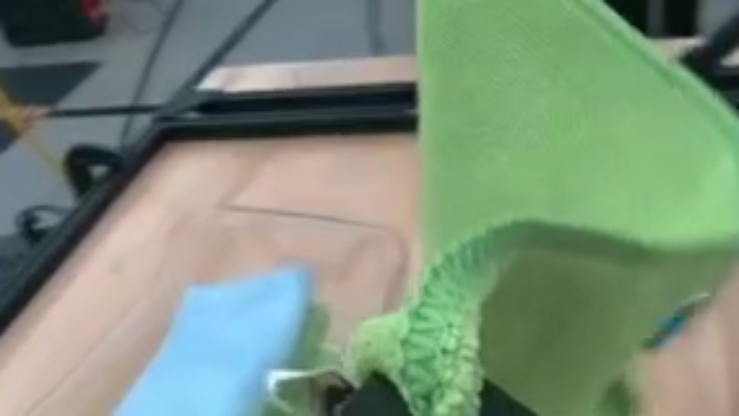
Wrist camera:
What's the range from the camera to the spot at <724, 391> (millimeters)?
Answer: Looks like 493 millimeters.
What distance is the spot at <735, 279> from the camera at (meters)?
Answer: The depth is 0.574 meters.
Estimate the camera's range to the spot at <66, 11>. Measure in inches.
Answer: That's 143.3 inches.
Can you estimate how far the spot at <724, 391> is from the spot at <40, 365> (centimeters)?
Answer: That's roughly 47.8 centimeters.
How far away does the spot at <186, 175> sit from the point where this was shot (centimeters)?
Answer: Looks like 84.1 centimeters.
